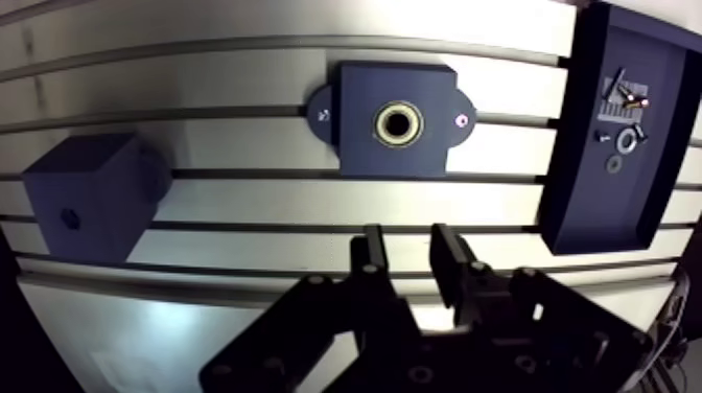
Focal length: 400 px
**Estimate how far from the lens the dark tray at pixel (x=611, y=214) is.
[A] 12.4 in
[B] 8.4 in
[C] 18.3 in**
A

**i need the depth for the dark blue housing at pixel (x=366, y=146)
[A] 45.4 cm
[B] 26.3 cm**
B

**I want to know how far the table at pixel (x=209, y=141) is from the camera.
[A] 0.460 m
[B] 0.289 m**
B

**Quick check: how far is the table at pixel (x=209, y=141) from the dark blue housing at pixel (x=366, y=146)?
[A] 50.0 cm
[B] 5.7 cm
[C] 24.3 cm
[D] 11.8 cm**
D

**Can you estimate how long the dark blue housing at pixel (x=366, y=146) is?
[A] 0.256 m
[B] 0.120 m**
B

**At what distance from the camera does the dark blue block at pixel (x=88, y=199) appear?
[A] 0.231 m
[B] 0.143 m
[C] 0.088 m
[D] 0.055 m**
A

